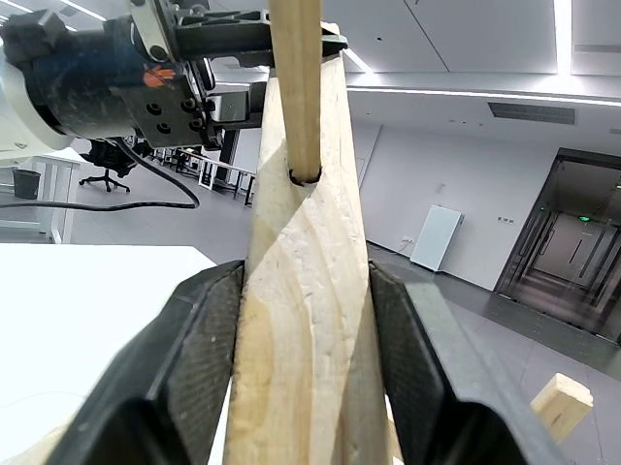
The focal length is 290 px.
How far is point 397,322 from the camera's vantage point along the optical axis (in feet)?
0.237

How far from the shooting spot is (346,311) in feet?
0.278

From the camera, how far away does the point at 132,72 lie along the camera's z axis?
0.149 metres

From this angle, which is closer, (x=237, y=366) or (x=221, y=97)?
(x=237, y=366)

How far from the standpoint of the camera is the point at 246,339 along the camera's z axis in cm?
8.2

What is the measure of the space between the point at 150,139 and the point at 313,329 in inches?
6.25

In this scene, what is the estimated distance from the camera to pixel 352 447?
72 millimetres

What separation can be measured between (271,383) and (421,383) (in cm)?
3.8

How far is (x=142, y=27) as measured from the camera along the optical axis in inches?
5.01

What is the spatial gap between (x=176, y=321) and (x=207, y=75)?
0.166m

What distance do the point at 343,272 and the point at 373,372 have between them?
29 mm

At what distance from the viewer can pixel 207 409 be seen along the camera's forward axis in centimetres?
7.0

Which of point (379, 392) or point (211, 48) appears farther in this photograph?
point (211, 48)

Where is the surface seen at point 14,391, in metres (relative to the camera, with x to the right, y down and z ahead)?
(-0.318, 0.154, 0.310)

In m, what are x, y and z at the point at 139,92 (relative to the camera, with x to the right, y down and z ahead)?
(-0.089, -0.083, 0.155)

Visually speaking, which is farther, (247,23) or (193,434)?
(247,23)

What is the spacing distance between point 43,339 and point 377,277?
499 millimetres

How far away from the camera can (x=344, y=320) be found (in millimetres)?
84

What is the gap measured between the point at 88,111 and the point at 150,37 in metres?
0.068

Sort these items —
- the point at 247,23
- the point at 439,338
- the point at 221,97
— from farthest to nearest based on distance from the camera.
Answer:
1. the point at 221,97
2. the point at 247,23
3. the point at 439,338

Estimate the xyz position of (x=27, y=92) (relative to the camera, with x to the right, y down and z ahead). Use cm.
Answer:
(-15.5, -8.7, 15.9)

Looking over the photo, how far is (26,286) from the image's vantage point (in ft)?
1.571

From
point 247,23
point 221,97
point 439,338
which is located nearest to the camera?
point 439,338
